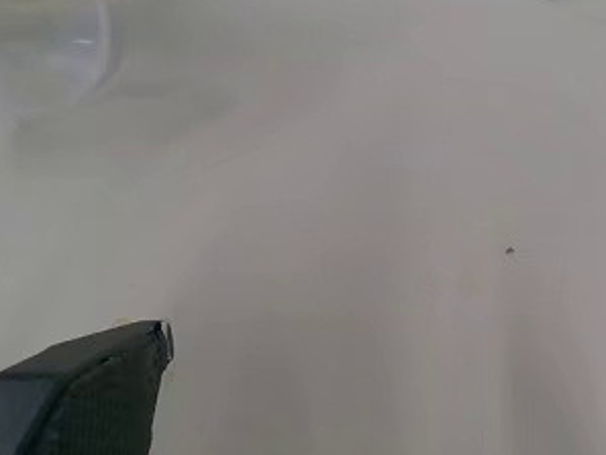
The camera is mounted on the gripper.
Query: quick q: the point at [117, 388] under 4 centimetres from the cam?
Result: no
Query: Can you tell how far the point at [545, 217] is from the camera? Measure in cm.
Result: ~24.7 centimetres
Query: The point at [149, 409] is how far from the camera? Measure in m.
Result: ~0.096 metres
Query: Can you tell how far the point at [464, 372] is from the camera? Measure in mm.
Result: ~193 millimetres
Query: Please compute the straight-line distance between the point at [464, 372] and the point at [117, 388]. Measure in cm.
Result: ~12.3 centimetres
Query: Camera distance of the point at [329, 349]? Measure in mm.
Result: ~201 millimetres
